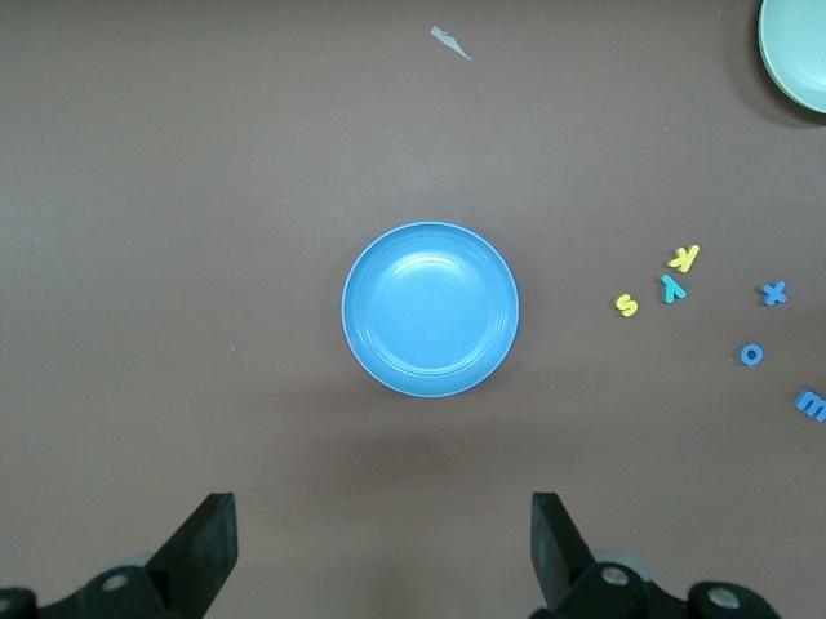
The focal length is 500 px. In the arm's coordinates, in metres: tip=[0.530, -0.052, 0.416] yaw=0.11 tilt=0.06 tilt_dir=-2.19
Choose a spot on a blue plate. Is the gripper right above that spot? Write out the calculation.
Blue plate: pixel (429, 299)
Spot straight below the gripper: (422, 322)
Error right in the picture ~ 0.008 m
Error up in the picture ~ 0.025 m
Picture right, in the arm's axes = (cos(yaw), sin(yaw)) = (cos(0.11), sin(0.11)) = (0.994, 0.110)
Picture up, in the arm's axes = (-sin(yaw), cos(yaw)) = (-0.110, 0.994)
Move = error right * picture right + error up * picture up = 0.008 * (0.994, 0.110) + 0.025 * (-0.110, 0.994) = (0.005, 0.026) m
Target = tip + move = (0.530, -0.052) + (0.005, 0.026) = (0.535, -0.026) m
Distance to move = sqrt(0.005**2 + 0.026**2) = 0.026 m
Lined up (within 0.02 m)? 0.026 >= 0.02, so no
